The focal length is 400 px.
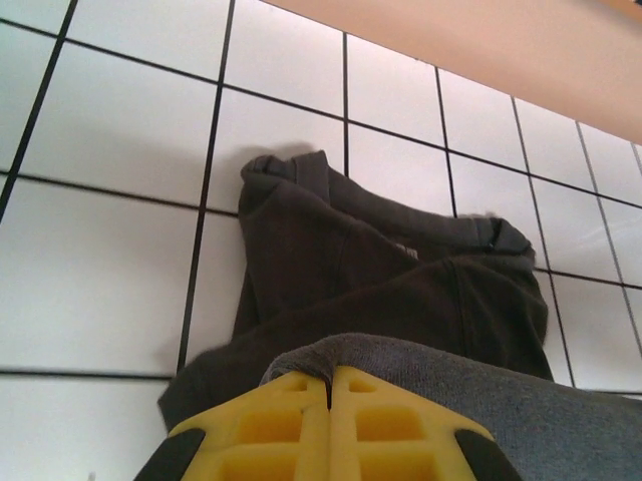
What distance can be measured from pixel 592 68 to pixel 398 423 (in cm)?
47.5

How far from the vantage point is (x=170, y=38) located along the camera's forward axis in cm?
27.8

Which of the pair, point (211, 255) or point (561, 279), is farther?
point (561, 279)

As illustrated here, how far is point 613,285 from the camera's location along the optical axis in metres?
0.378

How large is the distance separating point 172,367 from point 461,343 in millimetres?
189

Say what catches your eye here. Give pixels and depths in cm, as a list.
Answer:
- t-shirt (401,291): 26.1 cm

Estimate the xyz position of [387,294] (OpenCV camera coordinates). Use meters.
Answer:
(0.044, 0.033, 0.257)

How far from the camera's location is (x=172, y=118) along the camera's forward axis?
258 mm

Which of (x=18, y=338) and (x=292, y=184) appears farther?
(x=292, y=184)

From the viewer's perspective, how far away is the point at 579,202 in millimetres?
402

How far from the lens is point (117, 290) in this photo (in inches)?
8.31

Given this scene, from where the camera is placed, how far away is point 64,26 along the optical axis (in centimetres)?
25.1

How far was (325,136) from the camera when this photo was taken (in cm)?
30.3

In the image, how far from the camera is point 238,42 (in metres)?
0.301

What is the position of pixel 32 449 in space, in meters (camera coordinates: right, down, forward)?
(-0.128, 0.092, 0.175)

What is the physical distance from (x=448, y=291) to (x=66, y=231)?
24.1 cm

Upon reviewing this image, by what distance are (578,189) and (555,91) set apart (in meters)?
0.112

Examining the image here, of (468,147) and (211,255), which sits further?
(468,147)
